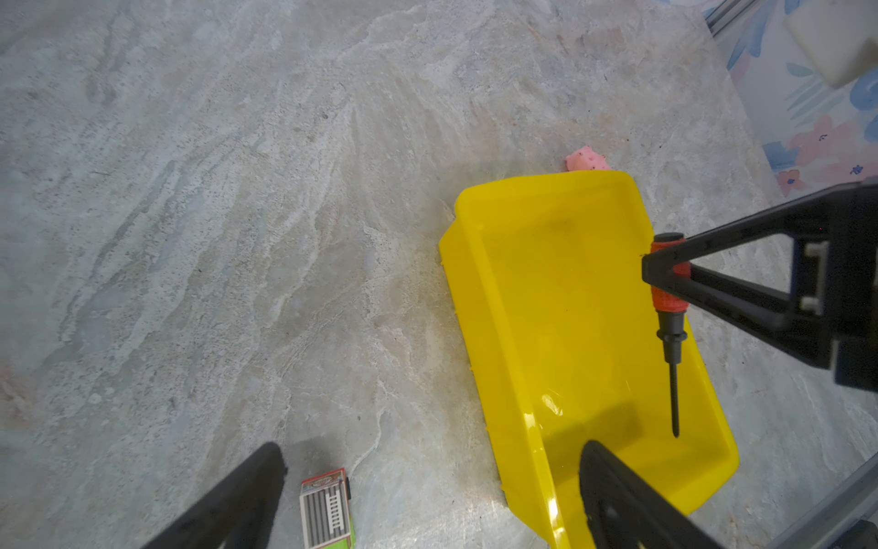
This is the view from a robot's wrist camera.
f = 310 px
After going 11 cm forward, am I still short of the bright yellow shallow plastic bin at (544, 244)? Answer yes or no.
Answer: yes
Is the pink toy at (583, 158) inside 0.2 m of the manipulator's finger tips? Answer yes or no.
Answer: no
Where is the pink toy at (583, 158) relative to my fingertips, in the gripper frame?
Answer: Using the gripper's own axes, the move from the fingertips to the pink toy at (583, 158) is 17.0 cm right, 4.7 cm up and 29.3 cm forward.
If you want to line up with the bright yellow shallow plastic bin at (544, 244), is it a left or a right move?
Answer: For the bright yellow shallow plastic bin at (544, 244), it's right.
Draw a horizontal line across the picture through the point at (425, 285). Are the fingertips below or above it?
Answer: The fingertips appear below the point at (425, 285) in the picture.
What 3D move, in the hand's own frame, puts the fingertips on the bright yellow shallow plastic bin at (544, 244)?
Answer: The hand-frame displacement from the fingertips to the bright yellow shallow plastic bin at (544, 244) is 11.8 cm right, 2.5 cm down and 23.5 cm forward.
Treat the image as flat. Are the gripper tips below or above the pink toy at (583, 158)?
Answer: In the image, the gripper tips are below the pink toy at (583, 158).
